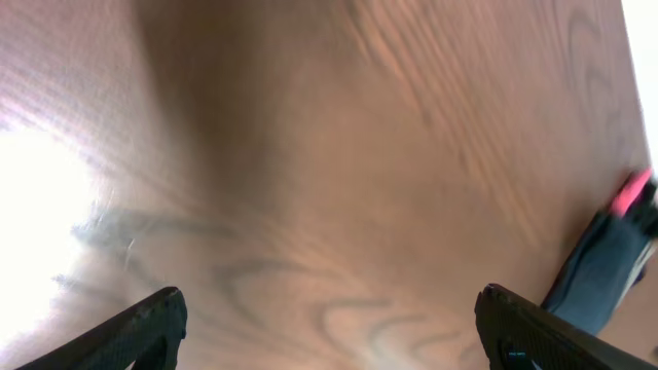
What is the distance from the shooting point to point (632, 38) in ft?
1.650

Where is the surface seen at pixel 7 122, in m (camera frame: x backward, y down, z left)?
(-0.175, -0.033, 0.171)

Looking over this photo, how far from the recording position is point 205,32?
211 mm

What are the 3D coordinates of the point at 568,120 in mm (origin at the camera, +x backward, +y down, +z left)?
(-493, -97, -353)

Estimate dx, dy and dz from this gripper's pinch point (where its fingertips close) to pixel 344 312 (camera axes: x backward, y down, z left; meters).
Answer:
(-0.261, 0.102, -0.016)

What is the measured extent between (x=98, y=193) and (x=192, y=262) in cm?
8.1

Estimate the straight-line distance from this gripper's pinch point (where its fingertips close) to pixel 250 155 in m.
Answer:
0.176

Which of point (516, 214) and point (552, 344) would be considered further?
point (516, 214)

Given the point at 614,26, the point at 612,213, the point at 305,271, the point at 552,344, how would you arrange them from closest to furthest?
the point at 552,344
the point at 305,271
the point at 614,26
the point at 612,213

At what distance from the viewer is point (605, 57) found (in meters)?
0.494

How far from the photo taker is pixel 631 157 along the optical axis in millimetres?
684

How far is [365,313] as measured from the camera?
0.375 metres

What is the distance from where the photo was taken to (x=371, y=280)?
0.364m

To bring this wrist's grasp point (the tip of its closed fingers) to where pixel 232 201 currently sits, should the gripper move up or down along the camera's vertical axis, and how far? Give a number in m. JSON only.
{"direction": "up", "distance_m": 0.021}

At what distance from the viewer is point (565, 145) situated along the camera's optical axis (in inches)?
20.16

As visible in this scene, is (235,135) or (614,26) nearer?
(235,135)

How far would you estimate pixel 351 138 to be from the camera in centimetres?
29.5

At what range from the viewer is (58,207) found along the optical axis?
0.197m

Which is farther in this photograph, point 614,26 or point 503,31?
point 614,26

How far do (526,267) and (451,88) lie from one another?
1.285ft

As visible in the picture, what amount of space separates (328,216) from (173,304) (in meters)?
0.221

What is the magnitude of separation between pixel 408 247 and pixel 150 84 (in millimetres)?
298

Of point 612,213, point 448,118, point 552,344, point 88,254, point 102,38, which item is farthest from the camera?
point 612,213

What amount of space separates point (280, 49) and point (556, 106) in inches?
16.50

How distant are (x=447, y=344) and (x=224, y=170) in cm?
43.8

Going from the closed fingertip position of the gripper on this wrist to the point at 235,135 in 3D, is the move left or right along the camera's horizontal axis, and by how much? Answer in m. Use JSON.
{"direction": "left", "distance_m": 0.068}

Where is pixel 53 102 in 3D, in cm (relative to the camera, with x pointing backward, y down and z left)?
(-18.2, -4.6, 15.3)
